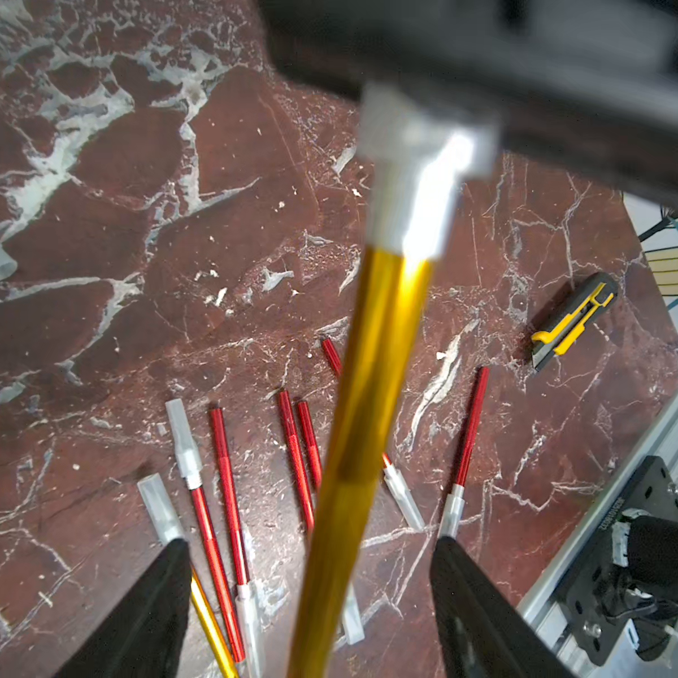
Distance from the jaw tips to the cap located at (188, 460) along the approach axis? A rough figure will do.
4in forward.
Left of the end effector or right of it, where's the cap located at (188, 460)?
Going by the photo, left.
